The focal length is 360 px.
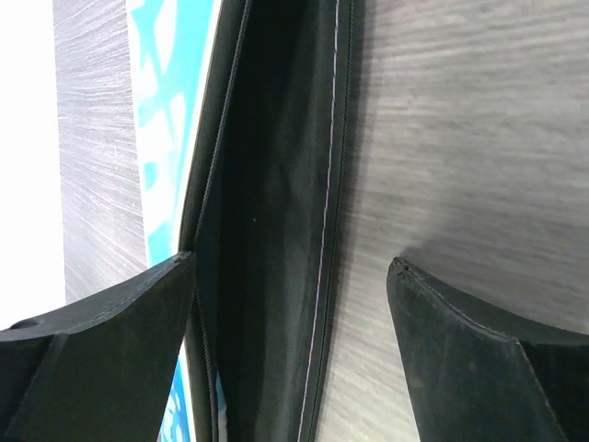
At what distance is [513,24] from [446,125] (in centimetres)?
3.6

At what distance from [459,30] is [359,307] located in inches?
4.64

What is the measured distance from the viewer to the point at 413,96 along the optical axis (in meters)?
0.139

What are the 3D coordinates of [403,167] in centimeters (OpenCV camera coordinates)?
(4.3, -2.2, 14.5)

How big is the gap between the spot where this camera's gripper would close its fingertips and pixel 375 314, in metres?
0.046

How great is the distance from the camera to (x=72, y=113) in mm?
477

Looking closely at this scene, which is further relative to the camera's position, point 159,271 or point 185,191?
point 185,191

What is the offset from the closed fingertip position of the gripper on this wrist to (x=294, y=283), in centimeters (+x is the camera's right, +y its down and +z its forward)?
(0.2, 1.3, 3.1)

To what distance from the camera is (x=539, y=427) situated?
0.202ft

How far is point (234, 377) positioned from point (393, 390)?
101mm

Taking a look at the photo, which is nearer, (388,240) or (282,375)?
(388,240)

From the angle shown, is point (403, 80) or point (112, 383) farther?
point (403, 80)

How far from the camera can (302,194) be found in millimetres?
171

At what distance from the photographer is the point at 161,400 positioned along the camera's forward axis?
0.115 m

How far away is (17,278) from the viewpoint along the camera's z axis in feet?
1.993

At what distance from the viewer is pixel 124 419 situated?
90 mm

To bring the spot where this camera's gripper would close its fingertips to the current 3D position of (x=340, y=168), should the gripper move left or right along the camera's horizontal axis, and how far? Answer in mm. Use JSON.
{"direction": "right", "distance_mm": 23}

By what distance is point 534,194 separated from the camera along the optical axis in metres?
0.114

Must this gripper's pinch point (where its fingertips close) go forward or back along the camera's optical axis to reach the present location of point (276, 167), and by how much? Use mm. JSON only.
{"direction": "forward", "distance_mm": 30}

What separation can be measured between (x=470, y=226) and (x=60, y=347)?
0.125 m

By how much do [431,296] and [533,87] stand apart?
0.073 metres

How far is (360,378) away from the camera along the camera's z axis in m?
0.170

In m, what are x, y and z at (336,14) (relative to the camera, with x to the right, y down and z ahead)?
(0.017, -0.084, 0.146)

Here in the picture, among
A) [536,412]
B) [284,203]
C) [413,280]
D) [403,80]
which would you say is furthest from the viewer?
[284,203]

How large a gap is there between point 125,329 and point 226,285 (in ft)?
0.394

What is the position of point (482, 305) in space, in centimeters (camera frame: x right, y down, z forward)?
(4.9, 2.2, 9.3)

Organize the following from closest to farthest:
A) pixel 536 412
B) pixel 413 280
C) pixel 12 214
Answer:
pixel 536 412 < pixel 413 280 < pixel 12 214
